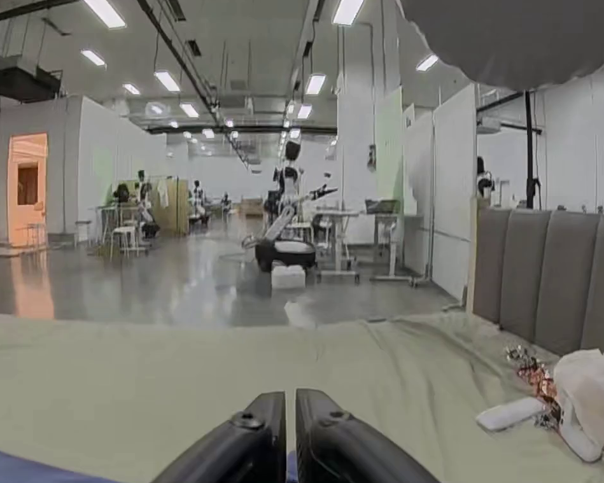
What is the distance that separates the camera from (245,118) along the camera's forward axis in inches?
294.69

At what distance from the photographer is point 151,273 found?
162.84 inches

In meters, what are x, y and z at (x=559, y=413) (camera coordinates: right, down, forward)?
(0.468, 0.314, 0.502)

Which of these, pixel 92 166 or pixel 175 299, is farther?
pixel 92 166

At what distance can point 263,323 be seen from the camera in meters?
2.586

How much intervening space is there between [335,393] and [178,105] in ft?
25.990

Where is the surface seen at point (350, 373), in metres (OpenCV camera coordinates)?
(0.104, 0.285, 0.743)

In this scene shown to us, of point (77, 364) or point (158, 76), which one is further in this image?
point (158, 76)

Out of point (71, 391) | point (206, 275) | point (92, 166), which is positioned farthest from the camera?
point (92, 166)

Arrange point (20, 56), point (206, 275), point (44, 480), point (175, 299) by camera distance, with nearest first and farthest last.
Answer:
point (44, 480) → point (175, 299) → point (206, 275) → point (20, 56)

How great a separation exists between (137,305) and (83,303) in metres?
0.561

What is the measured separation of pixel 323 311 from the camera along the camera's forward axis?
2846 millimetres

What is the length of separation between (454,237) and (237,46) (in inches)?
253.43

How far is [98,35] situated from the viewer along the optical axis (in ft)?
18.462

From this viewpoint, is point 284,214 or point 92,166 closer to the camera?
point 284,214

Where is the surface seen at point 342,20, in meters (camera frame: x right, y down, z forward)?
(0.572, -3.072, 4.407)

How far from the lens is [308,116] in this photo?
23.585 ft

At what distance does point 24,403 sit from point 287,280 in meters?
3.055

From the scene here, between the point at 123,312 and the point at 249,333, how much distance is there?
7.405 feet

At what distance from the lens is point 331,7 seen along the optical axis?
5.763 metres

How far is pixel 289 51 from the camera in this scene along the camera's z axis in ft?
23.435

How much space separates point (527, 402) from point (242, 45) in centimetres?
804.1

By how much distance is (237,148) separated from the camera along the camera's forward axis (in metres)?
7.017
